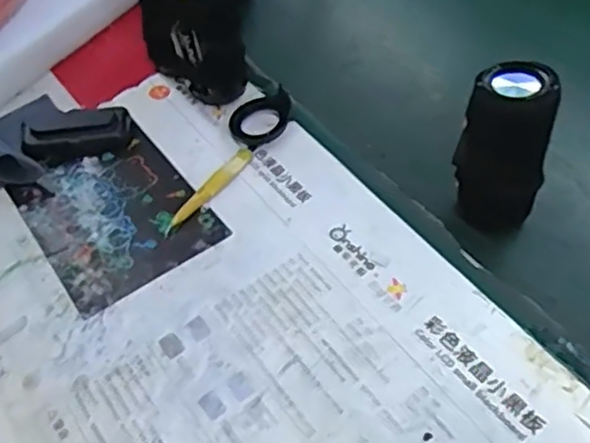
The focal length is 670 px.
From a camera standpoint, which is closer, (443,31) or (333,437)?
(333,437)

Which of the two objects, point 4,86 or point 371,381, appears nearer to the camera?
point 371,381

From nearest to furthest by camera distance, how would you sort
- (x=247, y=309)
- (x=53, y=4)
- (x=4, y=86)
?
(x=247, y=309) < (x=4, y=86) < (x=53, y=4)

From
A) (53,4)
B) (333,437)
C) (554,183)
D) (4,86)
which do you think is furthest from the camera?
(53,4)

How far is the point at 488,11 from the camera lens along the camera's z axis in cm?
89.8

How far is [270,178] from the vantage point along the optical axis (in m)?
0.636

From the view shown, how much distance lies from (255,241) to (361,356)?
13.7 cm

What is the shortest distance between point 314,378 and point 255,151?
23.9 centimetres

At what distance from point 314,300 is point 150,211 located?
179mm

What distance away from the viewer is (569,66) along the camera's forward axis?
89.9cm

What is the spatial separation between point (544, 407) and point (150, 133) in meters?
0.428

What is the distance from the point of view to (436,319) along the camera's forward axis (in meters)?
0.543

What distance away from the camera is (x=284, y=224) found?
60.3cm

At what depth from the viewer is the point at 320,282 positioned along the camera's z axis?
0.565 metres

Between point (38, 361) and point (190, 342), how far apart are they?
0.390 ft

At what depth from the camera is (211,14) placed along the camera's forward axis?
2.027 ft

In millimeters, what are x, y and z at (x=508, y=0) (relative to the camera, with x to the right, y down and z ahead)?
(281, -293, 882)

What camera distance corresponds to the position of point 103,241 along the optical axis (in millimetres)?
596

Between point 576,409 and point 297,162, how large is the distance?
311mm

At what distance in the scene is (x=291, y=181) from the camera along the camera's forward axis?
0.634 metres

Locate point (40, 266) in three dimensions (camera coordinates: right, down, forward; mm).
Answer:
(-223, 39, 578)

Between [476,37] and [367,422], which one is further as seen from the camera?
[476,37]

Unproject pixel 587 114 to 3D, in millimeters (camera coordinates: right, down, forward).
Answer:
(398, -147, 926)
